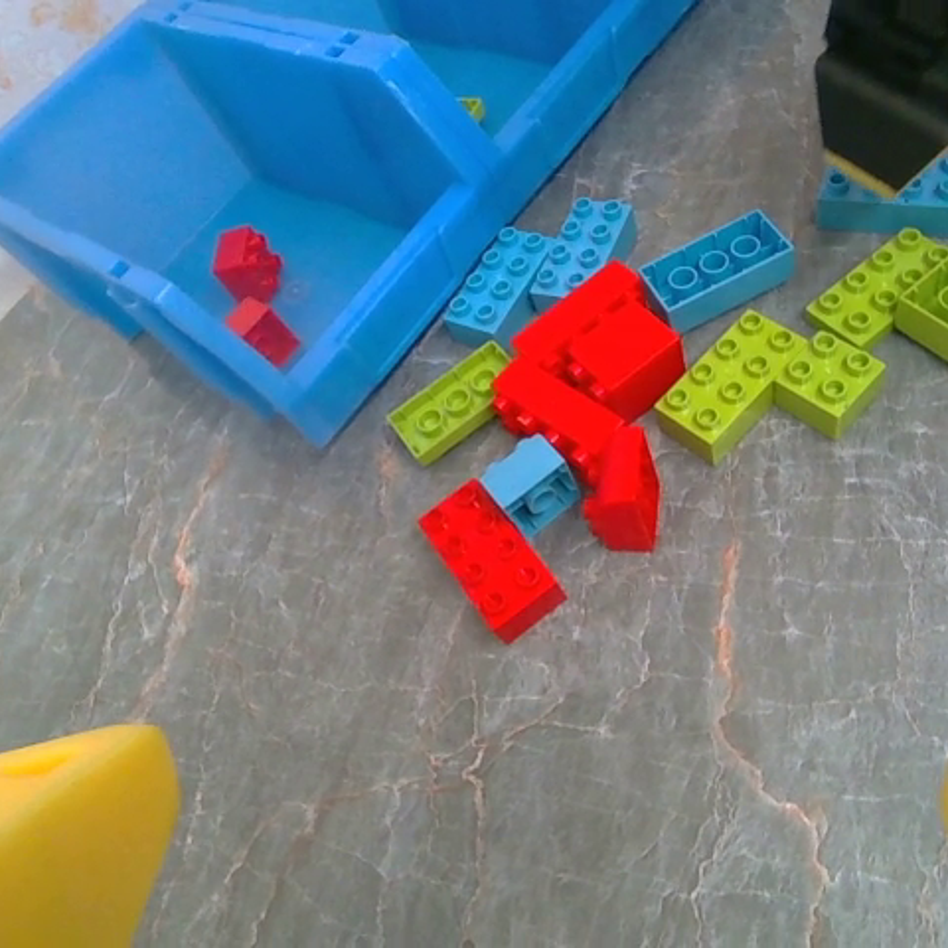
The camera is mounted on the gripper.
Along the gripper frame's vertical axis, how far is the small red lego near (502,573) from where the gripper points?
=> Down 9.7 centimeters
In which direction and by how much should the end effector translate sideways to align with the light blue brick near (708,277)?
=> Right 6.8 centimeters
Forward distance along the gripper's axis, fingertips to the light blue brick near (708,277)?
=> Roughly 29.1 centimeters
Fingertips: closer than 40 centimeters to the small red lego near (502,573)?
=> Yes
